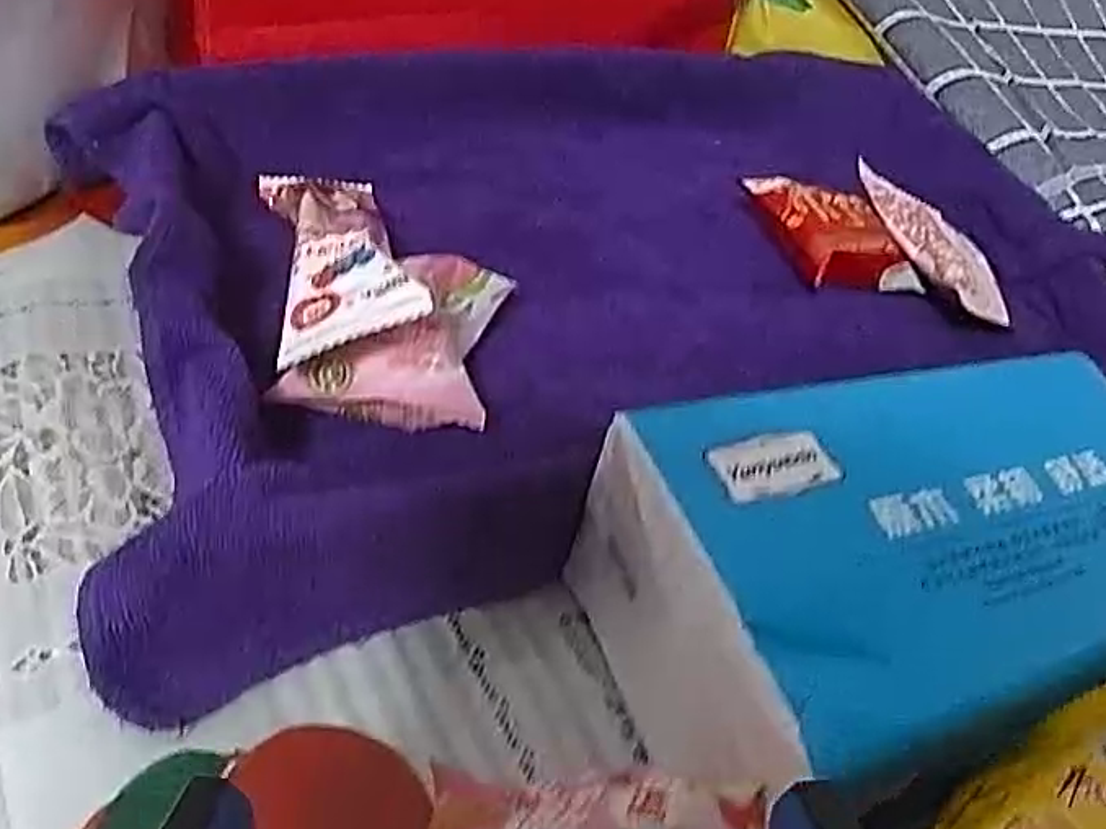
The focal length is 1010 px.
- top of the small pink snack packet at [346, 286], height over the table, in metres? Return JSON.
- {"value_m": 0.042}
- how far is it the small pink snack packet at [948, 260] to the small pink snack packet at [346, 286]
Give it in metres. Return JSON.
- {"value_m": 0.209}
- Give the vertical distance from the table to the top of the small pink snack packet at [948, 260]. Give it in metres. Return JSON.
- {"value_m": 0.030}
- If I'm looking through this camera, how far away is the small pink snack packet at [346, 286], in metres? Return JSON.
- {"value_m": 0.243}
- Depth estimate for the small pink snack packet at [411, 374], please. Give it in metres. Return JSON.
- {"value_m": 0.245}
